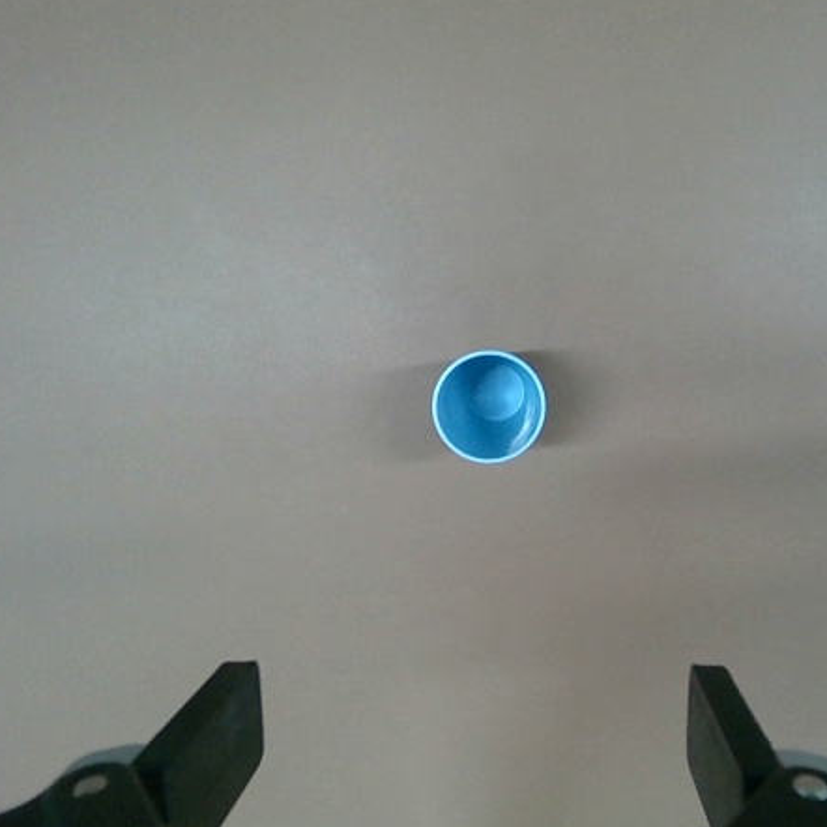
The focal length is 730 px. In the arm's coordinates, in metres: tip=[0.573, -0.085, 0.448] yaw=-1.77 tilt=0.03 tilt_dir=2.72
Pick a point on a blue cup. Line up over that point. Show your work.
Blue cup: pixel (487, 399)
Spot straight below the gripper: (510, 459)
Gap right in the image ≈ -0.019 m
Gap up in the image ≈ 0.040 m
Image right, in the arm's axes = (cos(yaw), sin(yaw)) = (cos(-1.77), sin(-1.77)) = (-0.198, -0.980)
Image up, in the arm's axes = (-sin(yaw), cos(yaw)) = (0.980, -0.198)
Move = gap right × image right + gap up × image up = -0.019 × (-0.198, -0.980) + 0.040 × (0.980, -0.198) = (0.043, 0.011) m
Target = tip + move = (0.573, -0.085) + (0.043, 0.011) = (0.616, -0.074) m
Distance to move = √(0.043² + 0.011²) = 0.044 m
Lined up before moving (within 0.02 m)? 0.044 ≥ 0.02, so no
